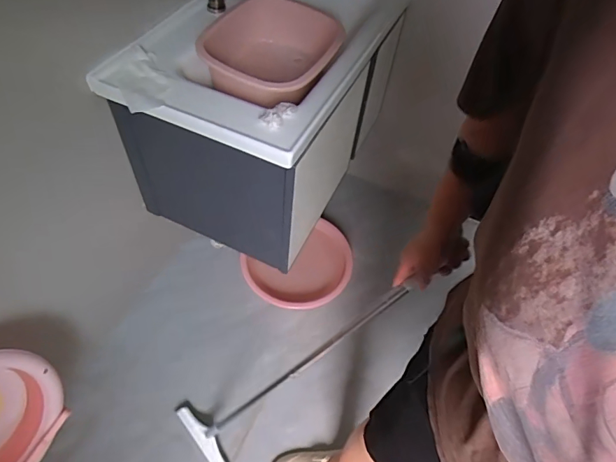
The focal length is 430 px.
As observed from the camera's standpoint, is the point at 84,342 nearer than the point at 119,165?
No

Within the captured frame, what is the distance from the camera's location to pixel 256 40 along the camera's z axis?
1.118 meters

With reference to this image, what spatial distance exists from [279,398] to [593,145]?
1.203 meters

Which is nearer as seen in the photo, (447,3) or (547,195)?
(547,195)

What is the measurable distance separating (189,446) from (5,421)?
46.9 cm

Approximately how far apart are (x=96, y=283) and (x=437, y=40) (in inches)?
52.71

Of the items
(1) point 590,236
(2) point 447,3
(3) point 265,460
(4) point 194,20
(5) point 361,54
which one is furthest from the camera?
(2) point 447,3

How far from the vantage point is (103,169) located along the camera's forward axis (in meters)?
1.066

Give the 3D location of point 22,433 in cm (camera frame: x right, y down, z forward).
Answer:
(-62.6, 44.2, 92.8)

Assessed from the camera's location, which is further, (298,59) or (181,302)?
(181,302)

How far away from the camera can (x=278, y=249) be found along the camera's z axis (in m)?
1.179

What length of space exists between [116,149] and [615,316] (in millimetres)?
1081

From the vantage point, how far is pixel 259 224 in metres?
1.230

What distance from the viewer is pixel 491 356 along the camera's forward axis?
0.762 feet

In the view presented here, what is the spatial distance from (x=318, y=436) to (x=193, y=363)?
42.9 cm

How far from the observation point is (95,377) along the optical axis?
1.213m

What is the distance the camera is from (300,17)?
1.149 meters

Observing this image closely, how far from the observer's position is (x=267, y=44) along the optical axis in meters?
1.136

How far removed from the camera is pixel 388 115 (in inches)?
62.47

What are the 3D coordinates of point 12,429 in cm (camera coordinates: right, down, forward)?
(-63.5, 42.5, 90.9)

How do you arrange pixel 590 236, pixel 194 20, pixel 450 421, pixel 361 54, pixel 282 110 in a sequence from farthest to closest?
pixel 194 20 → pixel 361 54 → pixel 282 110 → pixel 450 421 → pixel 590 236

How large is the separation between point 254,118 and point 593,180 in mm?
714

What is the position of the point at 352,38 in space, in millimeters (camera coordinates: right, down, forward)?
(110, -482, 1057)
